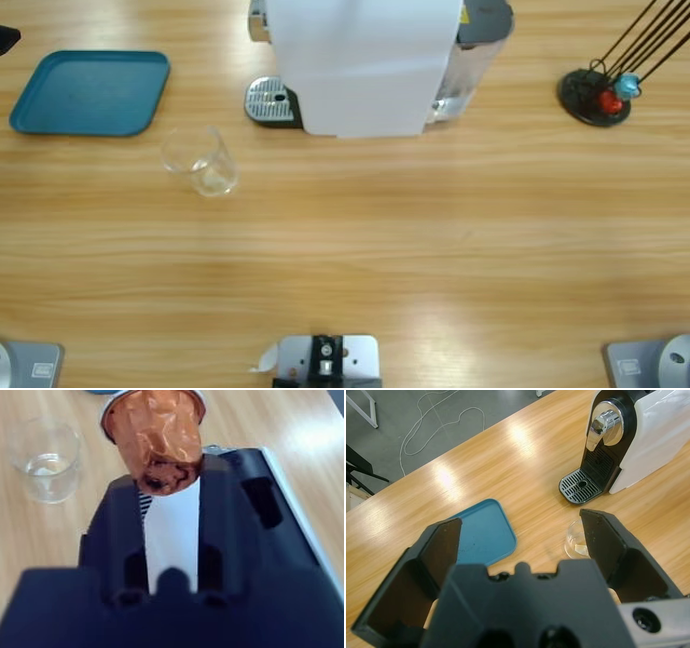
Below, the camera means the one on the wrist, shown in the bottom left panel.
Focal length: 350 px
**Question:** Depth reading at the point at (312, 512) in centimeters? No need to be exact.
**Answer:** 51

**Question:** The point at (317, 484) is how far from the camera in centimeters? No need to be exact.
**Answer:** 53

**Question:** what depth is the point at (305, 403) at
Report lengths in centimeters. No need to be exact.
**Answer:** 58

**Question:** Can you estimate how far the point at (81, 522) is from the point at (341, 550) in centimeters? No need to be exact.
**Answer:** 36

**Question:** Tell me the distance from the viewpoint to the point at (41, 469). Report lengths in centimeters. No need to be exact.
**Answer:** 43

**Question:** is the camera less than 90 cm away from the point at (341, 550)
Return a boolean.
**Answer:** True

